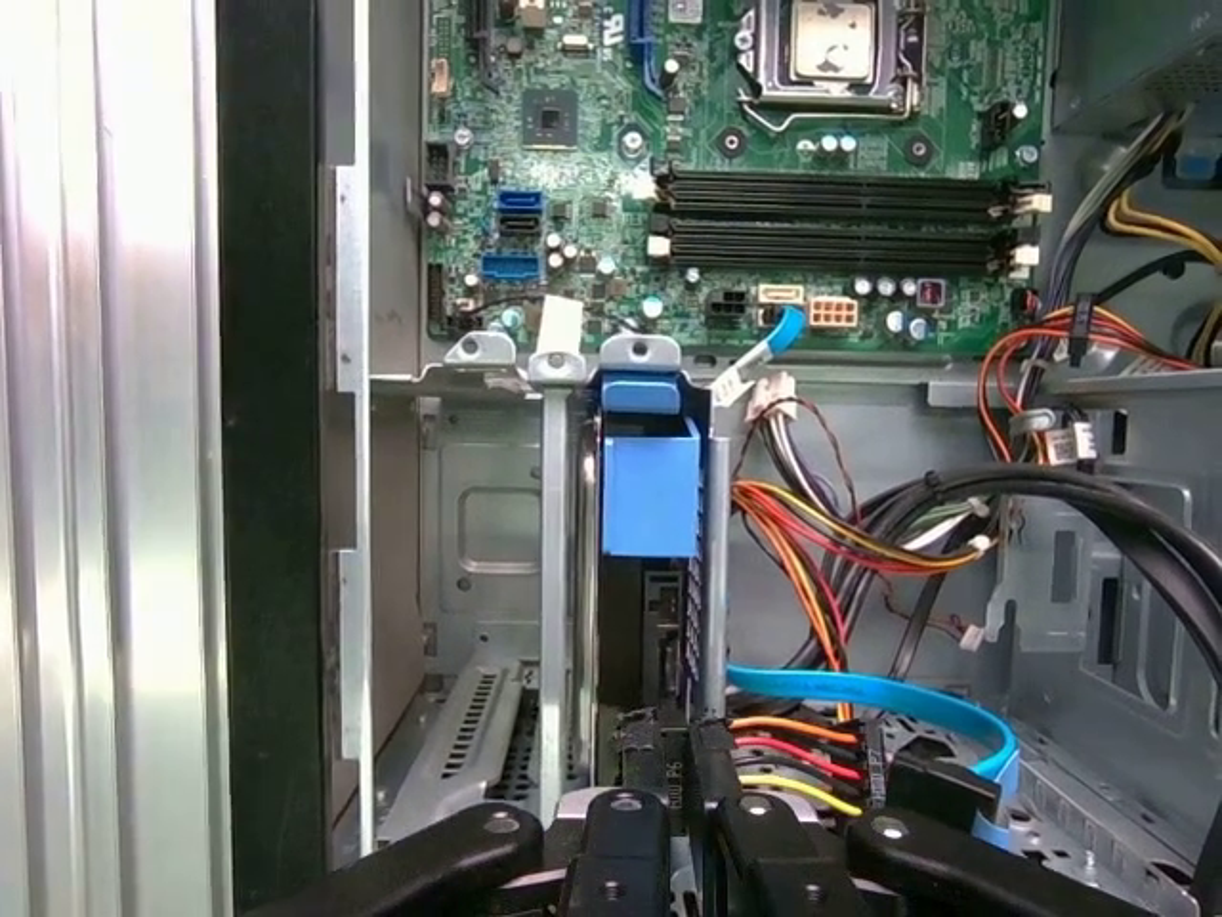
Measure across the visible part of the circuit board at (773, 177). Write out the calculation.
True size ≈ 24.6 cm
Endpoints: (424, 177), (1035, 177)
Size in the image = 1035 − 424 = 611 px
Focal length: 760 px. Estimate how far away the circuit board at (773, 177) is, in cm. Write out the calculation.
Depth = focal length × true size / size in the image = 760 × 24.6 / 611 = 30.6 cm
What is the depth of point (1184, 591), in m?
0.21
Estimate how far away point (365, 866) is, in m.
0.10
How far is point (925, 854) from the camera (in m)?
0.10
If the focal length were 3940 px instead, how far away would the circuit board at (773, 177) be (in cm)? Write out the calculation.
Depth = focal length × true size / size in the image = 3940 × 24.6 / 611 = 158.6 cm
